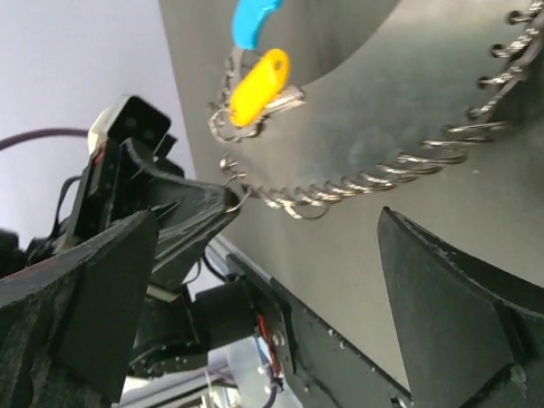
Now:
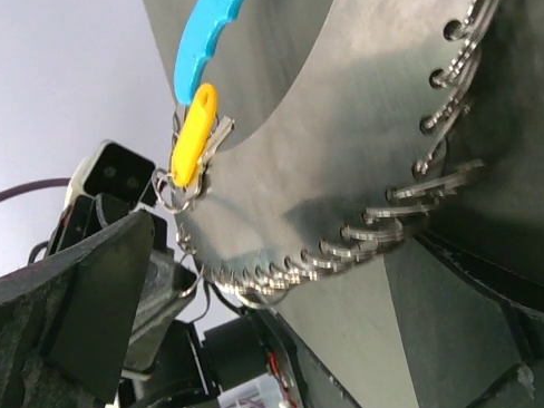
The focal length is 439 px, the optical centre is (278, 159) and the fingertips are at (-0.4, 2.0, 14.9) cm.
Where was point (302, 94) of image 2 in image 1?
[376, 51]
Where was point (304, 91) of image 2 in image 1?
[378, 49]
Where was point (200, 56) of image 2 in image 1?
[267, 7]
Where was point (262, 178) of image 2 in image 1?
[328, 117]
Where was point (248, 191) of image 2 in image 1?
[310, 127]
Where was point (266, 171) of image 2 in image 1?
[333, 111]
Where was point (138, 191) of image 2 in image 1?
[155, 142]
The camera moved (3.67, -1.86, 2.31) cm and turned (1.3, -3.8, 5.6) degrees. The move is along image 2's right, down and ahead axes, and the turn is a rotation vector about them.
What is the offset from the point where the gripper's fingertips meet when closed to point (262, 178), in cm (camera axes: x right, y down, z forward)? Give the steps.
Match in image 1: (328, 117)
Lens distortion: small
Without the rotation = (328, 117) rotated by (-1.3, 3.8, -5.6) degrees = (354, 121)
Shift in x = 354 − 262 = 92 px
Pixels from centre = 354 − 278 = 76 px
Depth = (focal length × move right − pixels from centre × move ahead) / shift = (439 × 3.67 − 76 × 2.31) / 92 = (1611.13 − 175.56) / 92 = 1435.57 / 92 = 15.6 cm
Right of the camera = (x − centre x) × depth / focal length = (262 − 278) × 15.6 / 439 = -0.6 cm
Down from the camera = (y − centre y) × depth / focal length = (178 − 159) × 15.6 / 439 = 0.7 cm
From the fingertips = (right, down, depth) − fingertips = (-0.6, 0.7, 15.6) − (-0.4, 2.0, 14.9) = (-0.2, -1.3, 0.7) cm
Is that point where the fingertips would close? maybe
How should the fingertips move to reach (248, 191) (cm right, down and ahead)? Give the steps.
Match in image 1: (310, 127)
Lens distortion: small
Without the rotation = (310, 127) rotated by (-1.3, 3.8, -5.6) degrees = (337, 132)
Shift in x = 337 − 248 = 89 px
Pixels from centre = 337 − 278 = 59 px
Depth = (focal length × move right − pixels from centre × move ahead) / shift = (439 × 3.67 − 59 × 2.31) / 89 = (1611.13 − 136.29) / 89 = 1474.84 / 89 = 16.6 cm
Right of the camera = (x − centre x) × depth / focal length = (248 − 278) × 16.6 / 439 = -1.1 cm
Down from the camera = (y − centre y) × depth / focal length = (191 − 159) × 16.6 / 439 = 1.2 cm
From the fingertips = (right, down, depth) − fingertips = (-1.1, 1.2, 16.6) − (-0.4, 2.0, 14.9) = (-0.7, -0.8, 1.7) cm
Is that point where the fingertips would close? no
